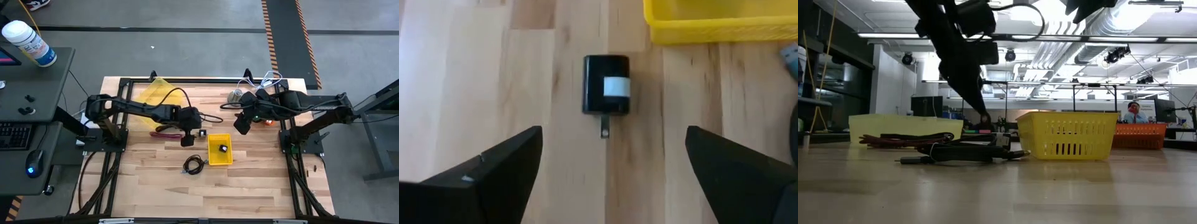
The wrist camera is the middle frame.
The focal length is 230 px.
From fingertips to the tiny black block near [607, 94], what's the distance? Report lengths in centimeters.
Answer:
4.7 cm.
